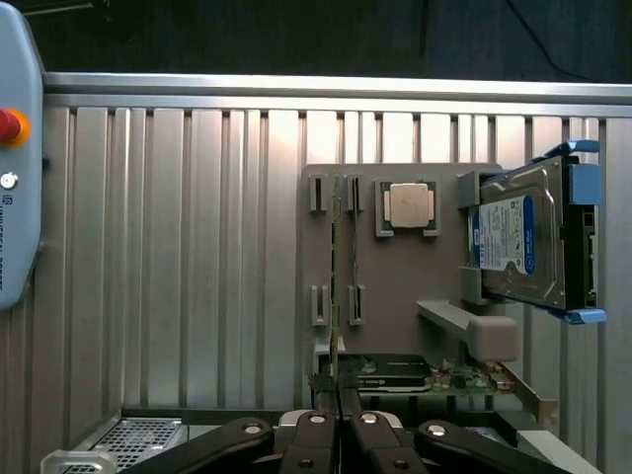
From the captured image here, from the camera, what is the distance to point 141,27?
1.239m

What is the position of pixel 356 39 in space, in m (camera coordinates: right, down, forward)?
(0.137, -0.664, 1.267)

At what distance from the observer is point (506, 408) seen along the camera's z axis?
40.0 centimetres

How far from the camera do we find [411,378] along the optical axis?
1.051 feet

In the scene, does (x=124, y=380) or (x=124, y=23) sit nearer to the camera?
(x=124, y=380)

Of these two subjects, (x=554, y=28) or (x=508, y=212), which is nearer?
(x=508, y=212)

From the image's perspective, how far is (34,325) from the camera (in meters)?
0.395

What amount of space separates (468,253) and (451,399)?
15.3cm

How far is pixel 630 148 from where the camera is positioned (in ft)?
1.354

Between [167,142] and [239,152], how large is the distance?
0.076m

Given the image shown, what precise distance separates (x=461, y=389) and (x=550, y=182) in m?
0.179

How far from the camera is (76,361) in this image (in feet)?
1.298

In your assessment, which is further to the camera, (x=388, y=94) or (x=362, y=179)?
(x=388, y=94)

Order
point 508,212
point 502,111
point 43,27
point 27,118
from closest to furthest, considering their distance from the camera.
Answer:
point 508,212 → point 27,118 → point 502,111 → point 43,27

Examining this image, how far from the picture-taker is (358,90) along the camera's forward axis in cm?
40.6

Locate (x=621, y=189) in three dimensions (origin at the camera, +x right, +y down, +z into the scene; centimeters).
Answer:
(32.8, -5.6, 41.1)

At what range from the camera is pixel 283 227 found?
0.401 metres

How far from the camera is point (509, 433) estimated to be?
357 mm

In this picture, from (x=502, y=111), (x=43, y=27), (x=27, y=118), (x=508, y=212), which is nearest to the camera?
(x=508, y=212)

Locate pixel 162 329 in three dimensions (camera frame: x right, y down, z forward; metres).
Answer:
(-0.157, 0.090, 0.398)

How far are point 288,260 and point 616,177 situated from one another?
361mm

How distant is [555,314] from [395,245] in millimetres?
163

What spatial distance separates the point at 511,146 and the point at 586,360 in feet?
0.789
